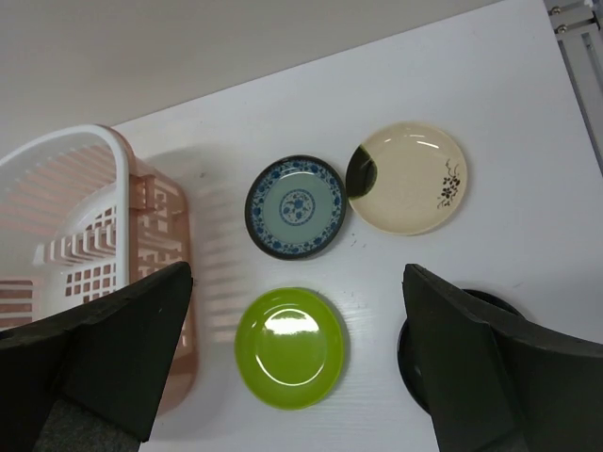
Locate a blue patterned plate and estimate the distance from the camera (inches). (296, 207), 20.6 inches
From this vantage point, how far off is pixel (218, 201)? 22.5 inches
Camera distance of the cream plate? 19.0 inches
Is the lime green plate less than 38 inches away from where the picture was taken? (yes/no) yes
